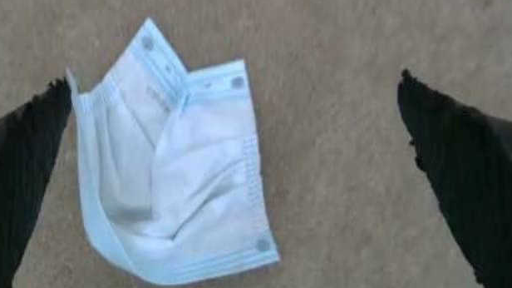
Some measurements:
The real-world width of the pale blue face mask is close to 3.9 inches.
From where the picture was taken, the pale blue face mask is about 8.6 inches away.
